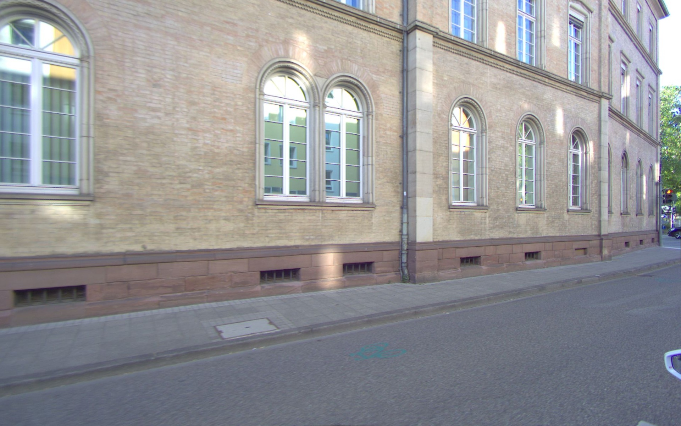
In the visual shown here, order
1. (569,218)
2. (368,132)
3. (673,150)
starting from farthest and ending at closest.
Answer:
(673,150) → (569,218) → (368,132)

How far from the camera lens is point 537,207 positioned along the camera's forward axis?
1111 centimetres

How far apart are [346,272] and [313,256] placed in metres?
0.89

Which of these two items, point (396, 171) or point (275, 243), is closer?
point (275, 243)

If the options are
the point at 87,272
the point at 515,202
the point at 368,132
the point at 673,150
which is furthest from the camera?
the point at 673,150

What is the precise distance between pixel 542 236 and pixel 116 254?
446 inches

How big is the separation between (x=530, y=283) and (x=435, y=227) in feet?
8.16

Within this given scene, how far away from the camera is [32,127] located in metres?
5.21

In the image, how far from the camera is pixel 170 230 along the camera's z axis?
5970mm

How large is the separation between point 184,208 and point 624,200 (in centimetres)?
1966

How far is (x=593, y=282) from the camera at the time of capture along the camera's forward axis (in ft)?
29.1

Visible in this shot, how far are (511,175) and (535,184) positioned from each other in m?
1.49

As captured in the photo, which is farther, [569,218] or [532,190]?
[569,218]

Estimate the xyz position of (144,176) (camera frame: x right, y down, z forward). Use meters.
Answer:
(-3.29, -0.61, 5.77)

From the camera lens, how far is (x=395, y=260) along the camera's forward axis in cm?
845

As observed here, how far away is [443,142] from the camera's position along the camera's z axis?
8.88m

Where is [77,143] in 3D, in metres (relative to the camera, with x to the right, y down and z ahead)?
(-4.03, -1.05, 5.30)

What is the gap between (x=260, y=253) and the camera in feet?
22.0

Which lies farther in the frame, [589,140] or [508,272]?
[589,140]

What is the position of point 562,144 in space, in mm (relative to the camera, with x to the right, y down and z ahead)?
(7488, -2338, 11903)

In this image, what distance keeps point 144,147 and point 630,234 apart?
2119 cm

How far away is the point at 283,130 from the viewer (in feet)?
23.8

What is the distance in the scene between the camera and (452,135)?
10.0 m
